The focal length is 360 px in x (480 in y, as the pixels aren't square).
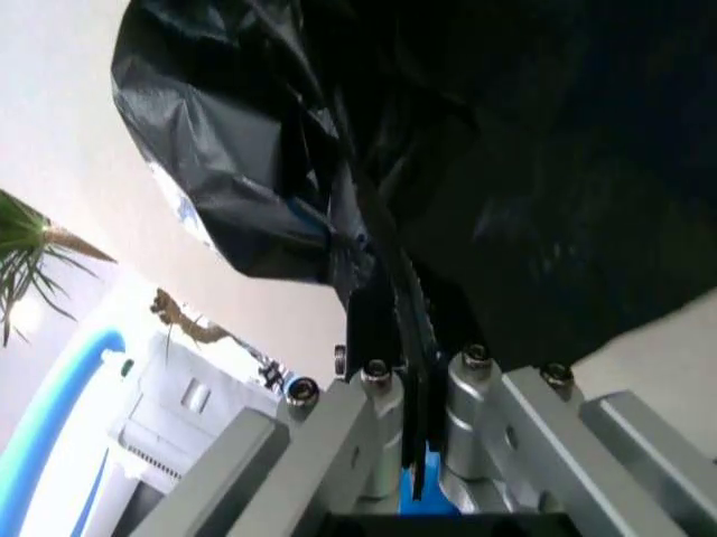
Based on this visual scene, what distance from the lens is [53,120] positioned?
0.502 m

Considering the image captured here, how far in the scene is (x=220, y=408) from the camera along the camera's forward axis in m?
1.185

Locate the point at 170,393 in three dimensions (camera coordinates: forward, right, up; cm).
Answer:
(115.1, -58.2, -29.2)

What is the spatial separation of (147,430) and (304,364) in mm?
707

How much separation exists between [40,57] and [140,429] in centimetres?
88.4

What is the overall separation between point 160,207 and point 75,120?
130 mm

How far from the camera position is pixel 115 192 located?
0.555 meters

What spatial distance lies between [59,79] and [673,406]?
2.565 feet

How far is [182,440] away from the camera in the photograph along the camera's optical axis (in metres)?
1.110

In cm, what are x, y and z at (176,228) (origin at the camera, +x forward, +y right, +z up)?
(55.7, -27.3, 4.8)

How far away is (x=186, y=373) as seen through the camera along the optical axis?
119.4 cm

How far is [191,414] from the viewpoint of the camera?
1148 mm

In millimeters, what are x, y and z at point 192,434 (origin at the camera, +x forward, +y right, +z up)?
(1126, -504, -382)

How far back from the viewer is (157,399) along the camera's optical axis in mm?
1129

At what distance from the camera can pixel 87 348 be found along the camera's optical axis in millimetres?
3355

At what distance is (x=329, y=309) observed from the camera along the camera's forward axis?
546 mm

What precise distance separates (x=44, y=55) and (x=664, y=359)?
742mm

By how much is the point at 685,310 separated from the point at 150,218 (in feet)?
2.197
